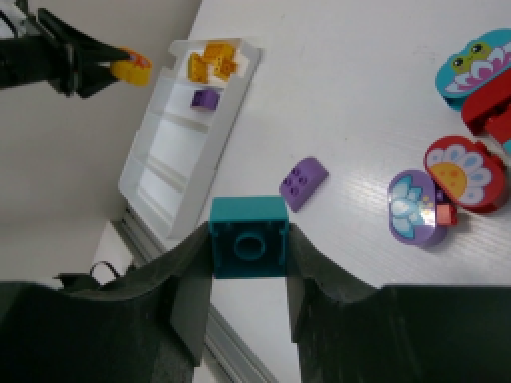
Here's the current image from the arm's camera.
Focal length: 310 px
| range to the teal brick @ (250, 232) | 13.1 cm |
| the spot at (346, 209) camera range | 33.5 cm |
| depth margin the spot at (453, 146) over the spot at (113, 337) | 19.2 cm |
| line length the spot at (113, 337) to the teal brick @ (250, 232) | 8.1 cm |
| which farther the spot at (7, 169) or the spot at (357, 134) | the spot at (7, 169) |
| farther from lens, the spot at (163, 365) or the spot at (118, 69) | the spot at (118, 69) |
